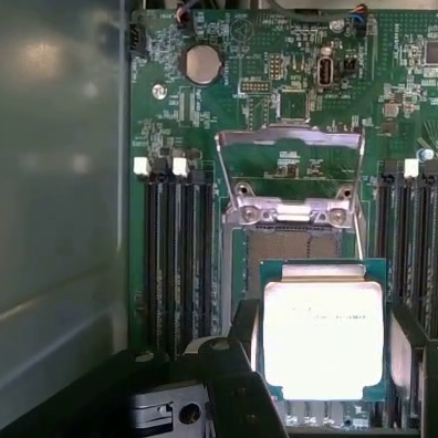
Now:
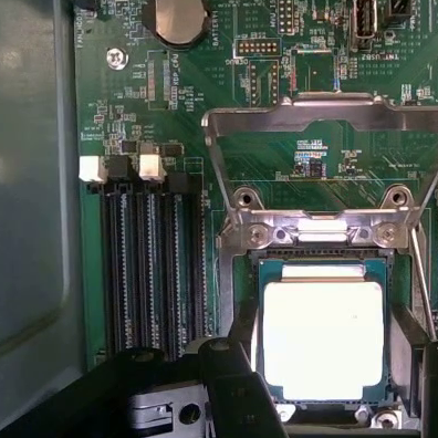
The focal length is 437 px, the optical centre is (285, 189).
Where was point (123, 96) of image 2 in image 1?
[162, 117]
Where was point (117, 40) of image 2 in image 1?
[160, 79]
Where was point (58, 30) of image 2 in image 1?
[121, 70]
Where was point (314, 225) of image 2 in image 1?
[288, 209]
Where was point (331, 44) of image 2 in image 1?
[304, 86]
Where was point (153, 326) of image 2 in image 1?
[176, 276]
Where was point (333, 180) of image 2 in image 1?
[303, 179]
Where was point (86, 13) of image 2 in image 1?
[139, 60]
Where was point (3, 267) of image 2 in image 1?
[87, 225]
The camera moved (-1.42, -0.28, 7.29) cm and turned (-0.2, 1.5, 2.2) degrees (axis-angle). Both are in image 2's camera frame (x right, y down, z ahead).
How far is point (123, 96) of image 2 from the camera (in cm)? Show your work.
Match in image 1: (162, 117)
Lens distortion: small
Without the rotation = (162, 117) rotated by (0.2, -1.5, -2.2) degrees = (147, 120)
Disparity in x = 147 − 123 = 24 px
Pixels from centre = 147 − 285 = -138 px
Depth = (focal length × move right − pixels from centre × move ahead) ÷ disparity = (437 × (-1.42) − (-138) × 7.29) ÷ 24 = (-620.54 − (-1006.02)) ÷ 24 = 385.48 ÷ 24 = 16.1 cm
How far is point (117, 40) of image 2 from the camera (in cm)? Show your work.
Match in image 1: (160, 79)
Lens distortion: small
Without the rotation = (160, 79) rotated by (0.2, -1.5, -2.2) degrees = (143, 82)
Disparity in y = 82 − 40 = 42 px
Pixels from centre = 82 − 189 = -107 px
Depth = (focal length × move down − pixels from centre × move ahead) ÷ disparity = (437 × (-0.28) − (-107) × 7.29) ÷ 42 = (-122.36 − (-780.03)) ÷ 42 = 657.67 ÷ 42 = 15.7 cm
